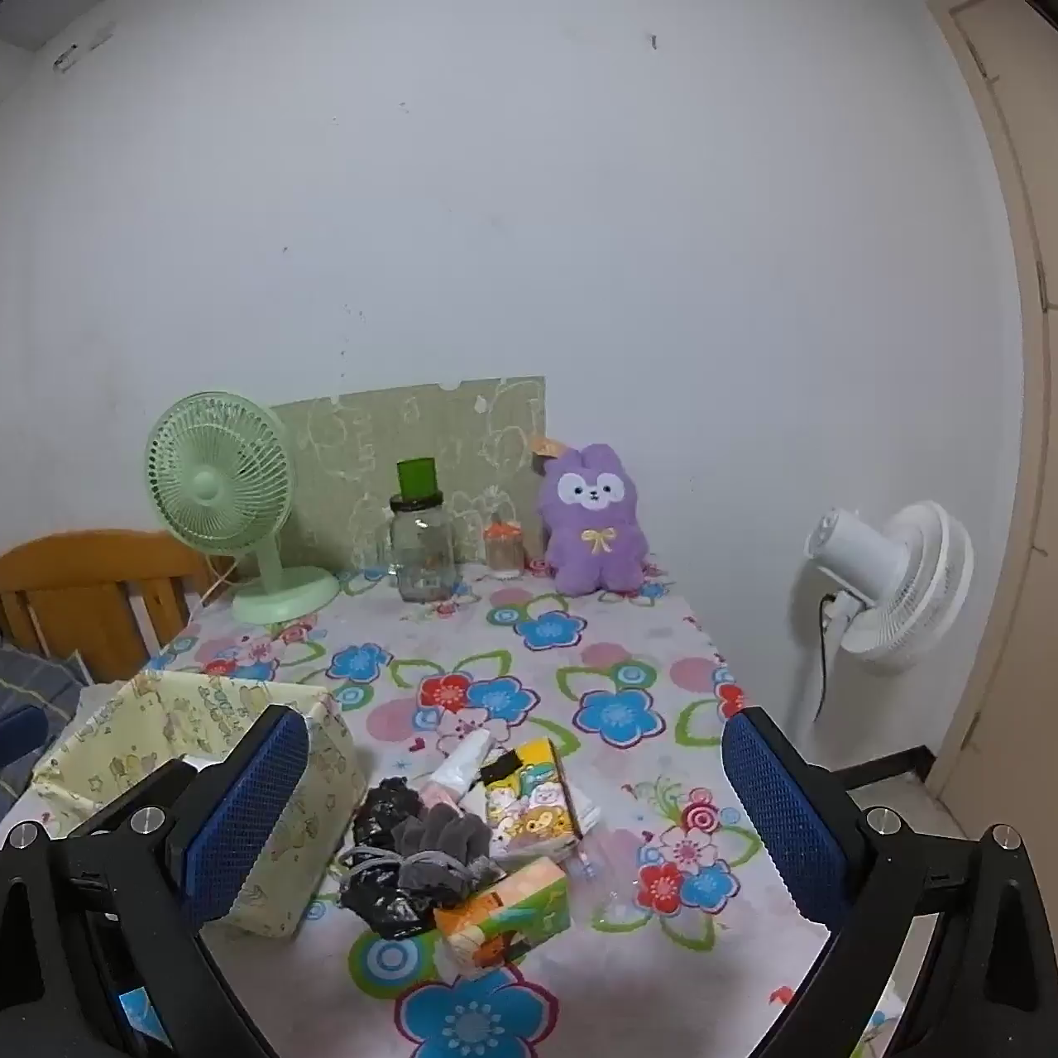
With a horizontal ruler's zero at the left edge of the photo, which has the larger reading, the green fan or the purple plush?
the purple plush

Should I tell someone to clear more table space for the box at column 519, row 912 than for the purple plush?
no

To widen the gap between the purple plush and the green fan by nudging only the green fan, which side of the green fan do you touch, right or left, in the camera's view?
right

